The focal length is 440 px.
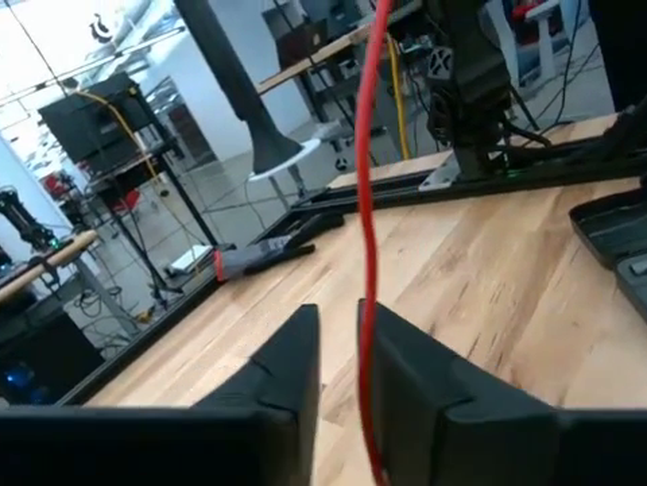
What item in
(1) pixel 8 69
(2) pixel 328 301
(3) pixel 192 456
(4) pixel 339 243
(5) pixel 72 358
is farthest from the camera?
(1) pixel 8 69

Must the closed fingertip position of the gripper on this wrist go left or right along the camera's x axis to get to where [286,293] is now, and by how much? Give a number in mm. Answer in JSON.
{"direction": "left", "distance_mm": 53}

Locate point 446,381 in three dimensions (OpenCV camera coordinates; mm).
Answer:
(18, 21, 67)

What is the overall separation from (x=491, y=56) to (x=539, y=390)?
37.0 cm

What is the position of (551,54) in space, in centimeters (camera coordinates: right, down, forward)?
(111.8, -92.4, 221.9)

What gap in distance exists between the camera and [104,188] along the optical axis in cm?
278.3

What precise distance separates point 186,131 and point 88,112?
6.049ft

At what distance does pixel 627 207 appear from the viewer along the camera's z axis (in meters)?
0.399

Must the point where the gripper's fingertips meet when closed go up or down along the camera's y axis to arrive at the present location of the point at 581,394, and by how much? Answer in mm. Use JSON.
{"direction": "down", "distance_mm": 72}

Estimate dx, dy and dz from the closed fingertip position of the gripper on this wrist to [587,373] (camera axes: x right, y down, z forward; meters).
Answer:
(0.163, 0.062, 0.174)

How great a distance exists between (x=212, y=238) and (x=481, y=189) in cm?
298.8

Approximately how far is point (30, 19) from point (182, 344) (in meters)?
3.891

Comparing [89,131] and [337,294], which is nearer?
[337,294]

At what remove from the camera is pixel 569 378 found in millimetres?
286

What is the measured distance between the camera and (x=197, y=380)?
0.493m

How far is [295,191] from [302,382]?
4050 mm

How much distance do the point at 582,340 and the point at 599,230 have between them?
0.130m

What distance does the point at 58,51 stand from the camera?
3.410 metres

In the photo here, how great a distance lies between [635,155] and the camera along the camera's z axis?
1.457 ft

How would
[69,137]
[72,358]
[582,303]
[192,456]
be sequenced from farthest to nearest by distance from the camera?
[69,137]
[72,358]
[582,303]
[192,456]

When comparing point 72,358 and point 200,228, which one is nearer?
point 72,358

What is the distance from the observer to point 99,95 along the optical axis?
263.0 centimetres

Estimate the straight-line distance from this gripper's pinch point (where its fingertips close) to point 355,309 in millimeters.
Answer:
366

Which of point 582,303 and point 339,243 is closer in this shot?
point 582,303

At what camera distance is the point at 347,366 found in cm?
39.6

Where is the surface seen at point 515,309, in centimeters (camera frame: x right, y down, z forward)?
(15.5, 5.4, 36.3)

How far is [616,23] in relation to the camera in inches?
29.85
